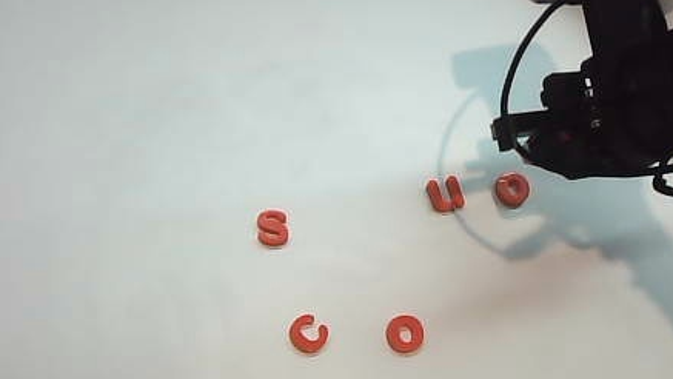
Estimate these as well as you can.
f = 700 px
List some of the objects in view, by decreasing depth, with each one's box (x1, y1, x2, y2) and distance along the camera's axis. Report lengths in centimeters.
red plastic letter: [427, 176, 465, 213], 49.2 cm
red plastic letter: [387, 314, 424, 354], 45.6 cm
red plastic letter: [257, 210, 288, 247], 45.5 cm
red plastic letter: [290, 314, 328, 354], 43.9 cm

